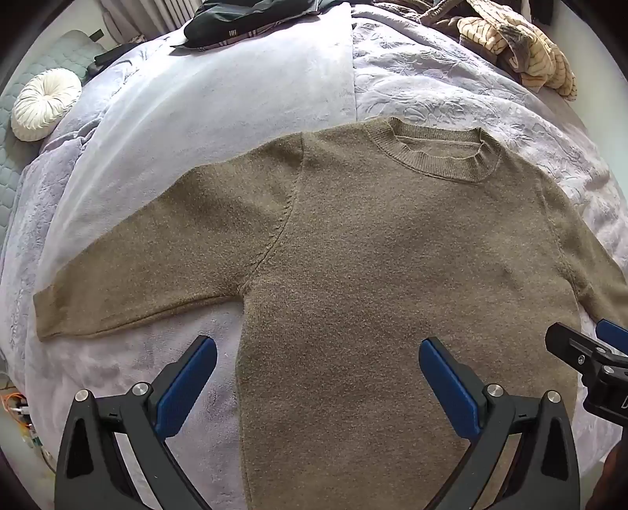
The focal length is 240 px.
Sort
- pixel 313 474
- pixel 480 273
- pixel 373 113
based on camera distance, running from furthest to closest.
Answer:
pixel 373 113 → pixel 480 273 → pixel 313 474

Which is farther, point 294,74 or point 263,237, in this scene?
point 294,74

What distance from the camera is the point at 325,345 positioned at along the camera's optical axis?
6.82 inches

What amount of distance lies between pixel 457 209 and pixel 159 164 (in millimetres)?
340

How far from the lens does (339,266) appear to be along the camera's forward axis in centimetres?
18.9

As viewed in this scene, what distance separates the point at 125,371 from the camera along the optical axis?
0.585 feet

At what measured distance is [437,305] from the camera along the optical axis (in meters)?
0.177

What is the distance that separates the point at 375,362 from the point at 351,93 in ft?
1.014

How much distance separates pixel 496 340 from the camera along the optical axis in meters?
0.163

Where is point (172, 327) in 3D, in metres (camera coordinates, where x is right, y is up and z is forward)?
(-0.126, -0.055, 0.186)

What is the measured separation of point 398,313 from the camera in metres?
0.177

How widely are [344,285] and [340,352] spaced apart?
5.1 centimetres

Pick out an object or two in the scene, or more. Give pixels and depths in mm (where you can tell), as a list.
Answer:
- round white cushion (46,104)
- smoother pale blanket (235,97): 262 mm
- olive-brown knit sweater (372,255): 190 mm
- dark garment (252,19)

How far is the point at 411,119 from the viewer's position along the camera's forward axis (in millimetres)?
234

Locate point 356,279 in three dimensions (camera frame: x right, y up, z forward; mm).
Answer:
(32, -11, 185)

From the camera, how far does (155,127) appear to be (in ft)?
0.846

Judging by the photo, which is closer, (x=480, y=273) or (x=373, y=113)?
(x=480, y=273)

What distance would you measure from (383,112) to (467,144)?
4.18 inches
